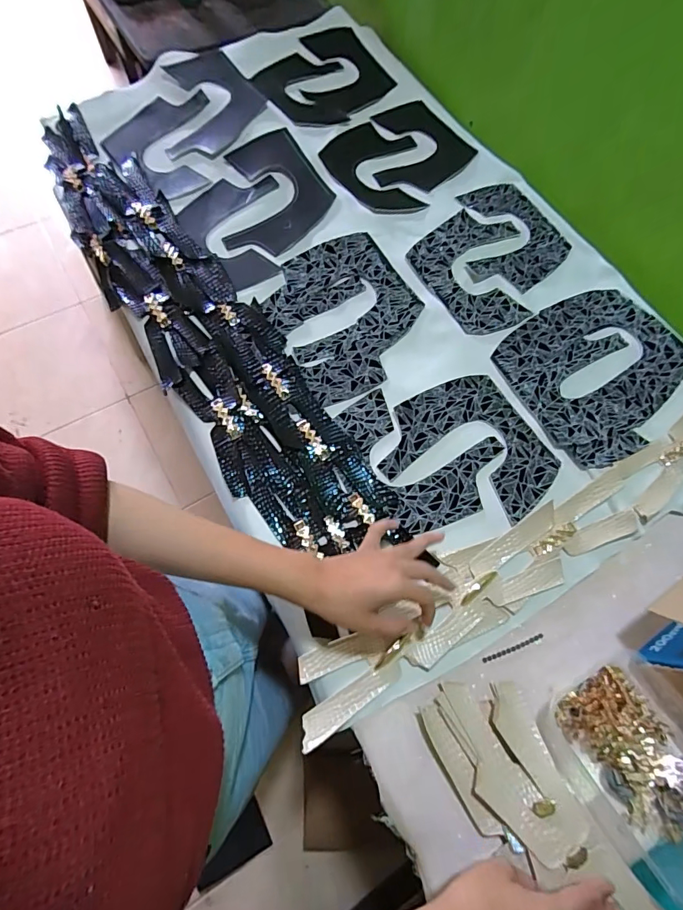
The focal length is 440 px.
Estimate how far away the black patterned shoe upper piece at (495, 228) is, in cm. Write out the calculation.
Edge pixels: (444, 305), (543, 214)
Actual span ≈ 19.4 cm
Apparent span = √((543 − 444)² + (305 − 214)²) = 134 px
Depth = focal length × actual span ÷ apparent span = 440 × 19.4 ÷ 134 = 63.7 cm
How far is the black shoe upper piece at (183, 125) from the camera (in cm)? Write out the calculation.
Edge pixels: (225, 53), (143, 169)
Actual span ≈ 22.7 cm
Apparent span = √((225 − 143)² + (169 − 53)²) = 142 px
Depth = focal length × actual span ÷ apparent span = 440 × 22.7 ÷ 142 = 70.3 cm
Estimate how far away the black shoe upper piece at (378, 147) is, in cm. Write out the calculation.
Edge pixels: (357, 201), (440, 118)
Actual span ≈ 18.8 cm
Apparent span = √((440 − 357)² + (201 − 118)²) = 117 px
Depth = focal length × actual span ÷ apparent span = 440 × 18.8 ÷ 117 = 70.7 cm
